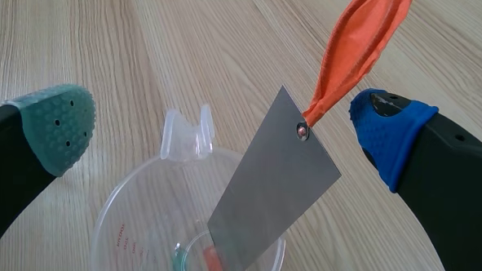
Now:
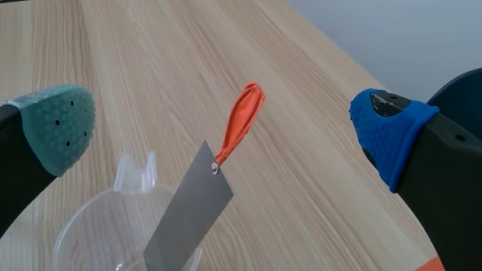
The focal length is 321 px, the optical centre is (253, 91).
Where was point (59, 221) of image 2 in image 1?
[112, 186]
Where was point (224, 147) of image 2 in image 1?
[318, 98]
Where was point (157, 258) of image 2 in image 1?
[225, 235]
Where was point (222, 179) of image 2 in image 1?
[317, 148]
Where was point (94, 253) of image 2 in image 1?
[148, 232]
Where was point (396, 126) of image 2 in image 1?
on the gripper
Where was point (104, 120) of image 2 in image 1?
[150, 67]
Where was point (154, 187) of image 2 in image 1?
[212, 152]
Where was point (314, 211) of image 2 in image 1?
hidden
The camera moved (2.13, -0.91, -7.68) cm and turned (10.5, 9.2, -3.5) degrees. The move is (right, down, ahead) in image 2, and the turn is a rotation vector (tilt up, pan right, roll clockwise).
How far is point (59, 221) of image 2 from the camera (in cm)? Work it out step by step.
Same point in image 1: (112, 186)
Lens distortion: small
With the camera's turn undone = (112, 186) rotated by (-10.5, -9.2, 3.5) degrees = (22, 255)
Shift in x = 22 - 59 = -37 px
Pixels from centre = 22 - 253 = -231 px
Depth = (focal length * move right - pixels from centre * move ahead) / shift = (321 * 2.13 - (-231) * (-7.68)) / (-37) = (683.73 - 1774.08) / (-37) = -1090.35 / (-37) = 29.5 cm
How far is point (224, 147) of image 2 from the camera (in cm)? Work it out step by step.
Same point in image 1: (318, 98)
Lens distortion: small
With the camera's turn undone = (318, 98) rotated by (-10.5, -9.2, 3.5) degrees = (264, 160)
Shift in x = 264 - 224 = 40 px
Pixels from centre = 264 - 253 = 11 px
Depth = (focal length * move right - pixels from centre * move ahead) / shift = (321 * 2.13 - 11 * (-7.68)) / 40 = (683.73 - (-84.48)) / 40 = 768.21 / 40 = 19.2 cm
